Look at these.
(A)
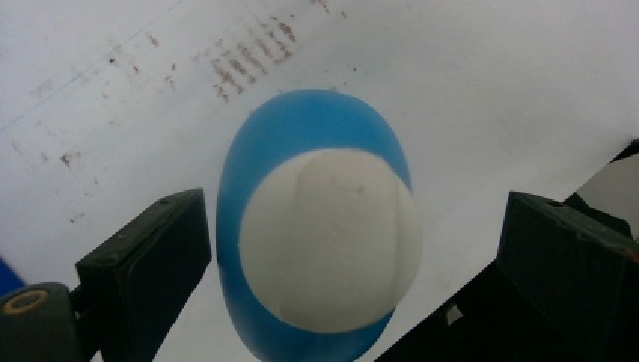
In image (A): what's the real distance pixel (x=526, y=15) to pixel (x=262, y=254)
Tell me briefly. distance from pixel (x=526, y=15) to pixel (x=262, y=254) is roughly 30.8 cm
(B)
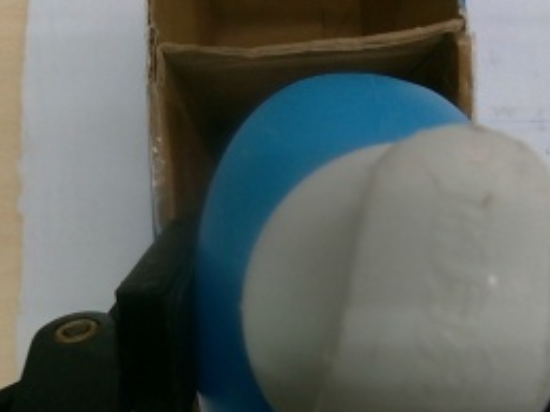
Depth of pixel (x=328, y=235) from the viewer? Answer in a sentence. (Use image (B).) The distance between the camera and pixel (x=328, y=235) comes out to 6.1 cm.
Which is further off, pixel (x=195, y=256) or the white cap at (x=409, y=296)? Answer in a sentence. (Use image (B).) Given pixel (x=195, y=256) and the white cap at (x=409, y=296), the farther one from the lens is pixel (x=195, y=256).
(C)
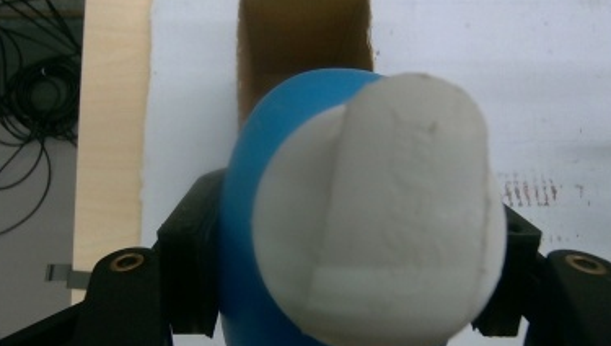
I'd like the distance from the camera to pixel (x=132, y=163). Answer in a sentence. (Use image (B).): Relative to the camera, pixel (x=132, y=163) sits at a depth of 31.3 cm.
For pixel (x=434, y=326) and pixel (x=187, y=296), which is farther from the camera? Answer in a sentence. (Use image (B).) Comparing how far pixel (x=434, y=326) and pixel (x=187, y=296) are from the camera, the farther is pixel (x=187, y=296).
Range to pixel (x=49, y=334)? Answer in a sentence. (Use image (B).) The estimated depth of pixel (x=49, y=334) from the camera is 6.9 cm.
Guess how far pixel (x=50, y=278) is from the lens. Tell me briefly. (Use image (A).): Pixel (x=50, y=278) has a depth from the camera of 22.8 cm.
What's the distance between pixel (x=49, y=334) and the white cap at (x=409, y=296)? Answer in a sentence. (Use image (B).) Taking depth into account, pixel (x=49, y=334) and the white cap at (x=409, y=296) are 5.2 cm apart.
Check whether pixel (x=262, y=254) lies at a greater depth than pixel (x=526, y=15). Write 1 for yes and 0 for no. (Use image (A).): 0
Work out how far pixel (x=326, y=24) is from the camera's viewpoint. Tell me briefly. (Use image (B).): The camera sees pixel (x=326, y=24) at a depth of 30.7 cm.
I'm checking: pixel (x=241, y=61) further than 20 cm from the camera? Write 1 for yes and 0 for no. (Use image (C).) 1
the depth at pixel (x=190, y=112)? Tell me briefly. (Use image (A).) From the lens, pixel (x=190, y=112) is about 23.4 cm away.
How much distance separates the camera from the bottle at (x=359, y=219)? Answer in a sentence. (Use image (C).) The z-distance from the camera to the bottle at (x=359, y=219) is 5.6 cm.
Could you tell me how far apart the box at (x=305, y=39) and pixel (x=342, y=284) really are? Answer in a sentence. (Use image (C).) The actual distance between the box at (x=305, y=39) and pixel (x=342, y=284) is close to 30.8 cm.
